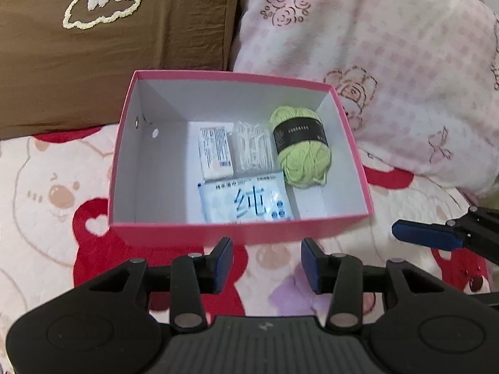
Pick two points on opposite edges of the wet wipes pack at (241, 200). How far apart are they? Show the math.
Real span: about 11.4 cm
Edges: (202, 207), (287, 194)
Span in pixels = sqrt((287 - 202)^2 + (207 - 194)^2) = 86 px
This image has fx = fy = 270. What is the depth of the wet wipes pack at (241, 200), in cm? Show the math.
Distance from the camera = focal length * real span / span in pixels = 270 * 11.4 / 86 = 35.8 cm
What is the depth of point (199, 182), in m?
0.37
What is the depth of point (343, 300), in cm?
6.7
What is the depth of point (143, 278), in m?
0.08
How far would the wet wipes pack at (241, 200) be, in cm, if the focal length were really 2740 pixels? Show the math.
Distance from the camera = focal length * real span / span in pixels = 2740 * 11.4 / 86 = 363.2 cm
